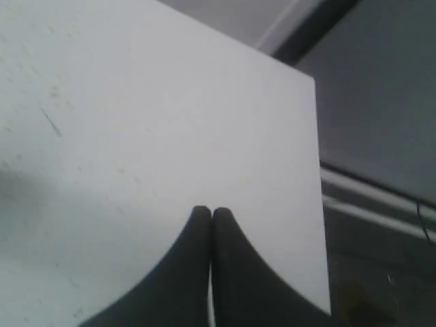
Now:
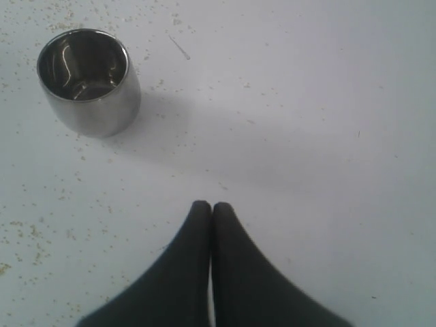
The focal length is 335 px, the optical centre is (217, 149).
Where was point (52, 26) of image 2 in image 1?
out of view
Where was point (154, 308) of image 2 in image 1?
on the gripper
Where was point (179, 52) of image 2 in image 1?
[50, 126]
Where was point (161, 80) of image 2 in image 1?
[21, 155]
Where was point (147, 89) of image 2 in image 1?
[0, 163]
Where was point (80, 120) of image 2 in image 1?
out of view
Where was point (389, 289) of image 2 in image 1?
out of view
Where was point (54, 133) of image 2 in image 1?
out of view
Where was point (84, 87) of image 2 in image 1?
out of view
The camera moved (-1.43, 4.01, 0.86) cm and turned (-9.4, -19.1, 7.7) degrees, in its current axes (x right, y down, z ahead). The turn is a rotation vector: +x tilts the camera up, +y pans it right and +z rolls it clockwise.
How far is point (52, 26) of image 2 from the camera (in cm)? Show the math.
Same point in image 1: out of view, so can't triangulate
Estimated depth ≈ 38.2 cm
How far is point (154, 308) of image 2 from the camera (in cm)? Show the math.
Same point in image 1: it moves with the camera, so can't triangulate
Estimated depth ≈ 6.3 cm
